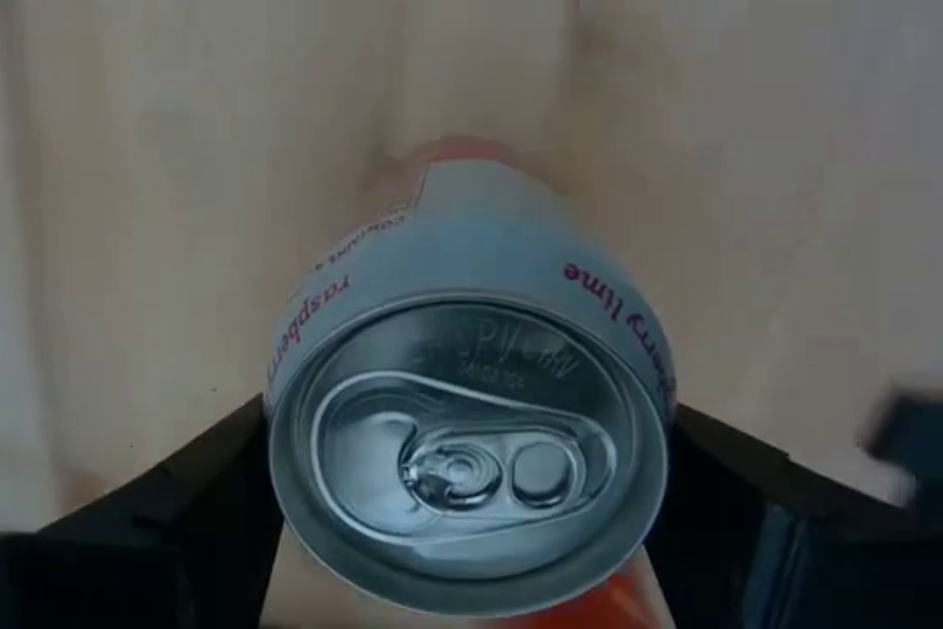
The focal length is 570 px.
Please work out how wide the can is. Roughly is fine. 6 centimeters
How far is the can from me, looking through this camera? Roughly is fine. 8 centimeters
